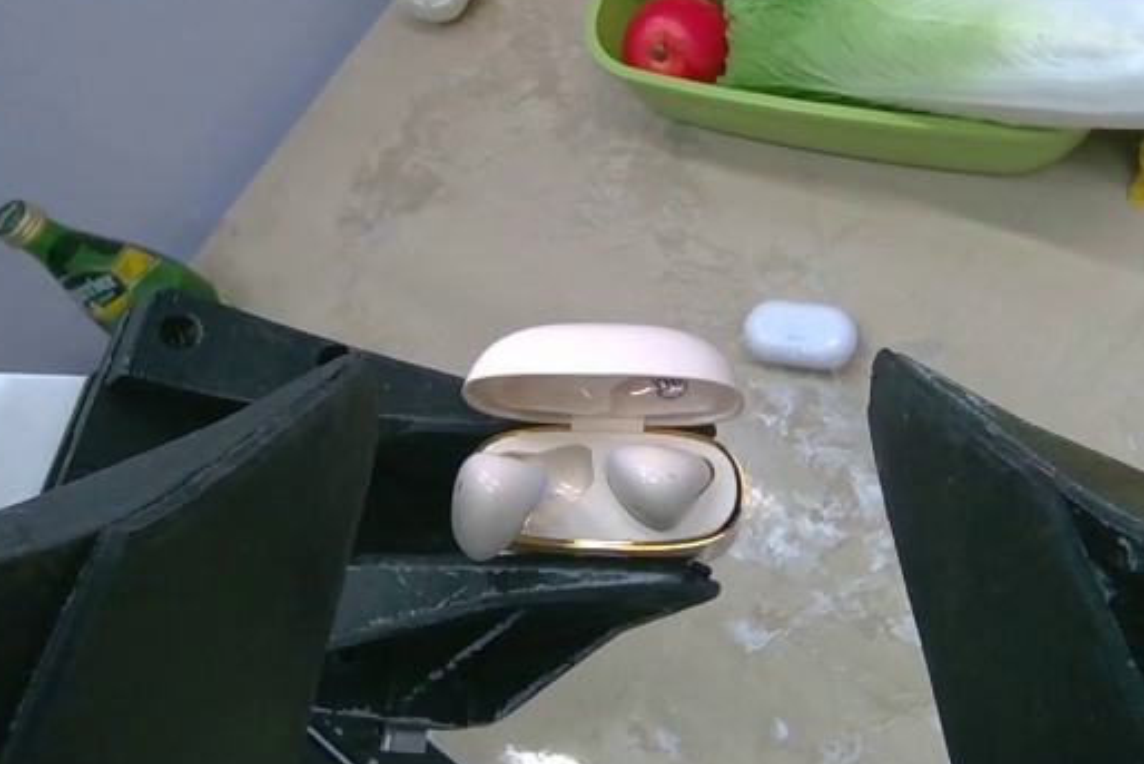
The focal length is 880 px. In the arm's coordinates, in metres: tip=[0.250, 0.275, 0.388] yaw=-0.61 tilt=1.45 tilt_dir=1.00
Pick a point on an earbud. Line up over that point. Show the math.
Earbud: at (657, 482)
Spot straight below the gripper: (659, 427)
Error right in the picture ≈ 0.002 m
Error up in the picture ≈ -0.013 m
Picture right, in the arm's axes = (cos(yaw), sin(yaw)) = (cos(-0.61), sin(-0.61)) = (0.820, -0.573)
Picture up, in the arm's axes = (-sin(yaw), cos(yaw)) = (0.573, 0.820)
Move = error right × picture right + error up × picture up = 0.002 × (0.820, -0.573) + (-0.013) × (0.573, 0.820) = (-0.006, -0.012) m
Goal = tip + move = (0.250, 0.275) + (-0.006, -0.012) = (0.244, 0.263) m
Distance to move = √((-0.006)² + (-0.012)²) = 0.013 m
Lined up to begin with (within 0.02 m)? 0.013 < 0.02, so yes
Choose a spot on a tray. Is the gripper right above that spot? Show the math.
Tray: at (953, 143)
Spot straight below the gripper: (659, 427)
Error right in the picture ≈ 0.107 m
Error up in the picture ≈ 0.273 m
Picture right, in the arm's axes = (cos(yaw), sin(yaw)) = (cos(-0.61), sin(-0.61)) = (0.820, -0.573)
Picture up, in the arm's axes = (-sin(yaw), cos(yaw)) = (0.573, 0.820)
Move = error right × picture right + error up × picture up = 0.107 × (0.820, -0.573) + 0.273 × (0.573, 0.820) = (0.244, 0.163) m
Goal = tip + move = (0.250, 0.275) + (0.244, 0.163) = (0.494, 0.438) m
Distance to move = √(0.244² + 0.163²) = 0.293 m
Lined up (within 0.02 m)? 0.293 ≥ 0.02, so no
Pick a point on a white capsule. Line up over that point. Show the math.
White capsule: at (784, 332)
Spot straight below the gripper: (659, 427)
Error right in the picture ≈ -0.007 m, after correcting for the viewing angle (in raw pixels, the point is right of the landing spot)
Error up in the picture ≈ 0.182 m
Picture right, in the arm's axes = (cos(yaw), sin(yaw)) = (cos(-0.61), sin(-0.61)) = (0.820, -0.573)
Picture up, in the arm's axes = (-sin(yaw), cos(yaw)) = (0.573, 0.820)
Move = error right × picture right + error up × picture up = -0.007 × (0.820, -0.573) + 0.182 × (0.573, 0.820) = (0.099, 0.153) m
Goal = tip + move = (0.250, 0.275) + (0.099, 0.153) = (0.349, 0.428) m
Distance to move = √(0.099² + 0.153²) = 0.182 m
Lined up to begin with (within 0.02 m)? 0.182 ≥ 0.02, so no
